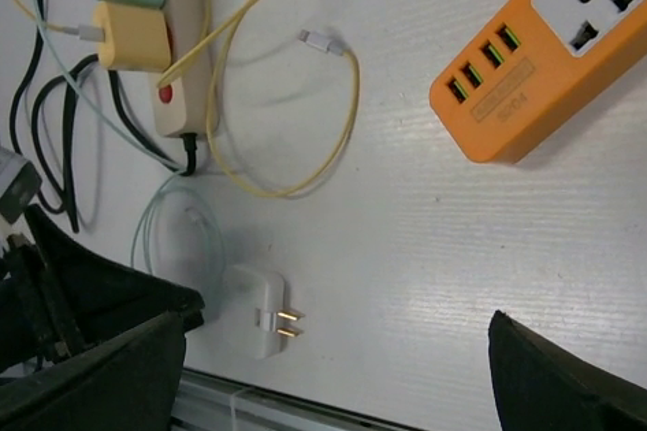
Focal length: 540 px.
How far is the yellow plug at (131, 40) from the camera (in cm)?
37.1
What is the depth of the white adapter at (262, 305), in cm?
40.5
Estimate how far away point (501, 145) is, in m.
0.236
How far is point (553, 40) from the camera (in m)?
0.216
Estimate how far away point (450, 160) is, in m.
0.286
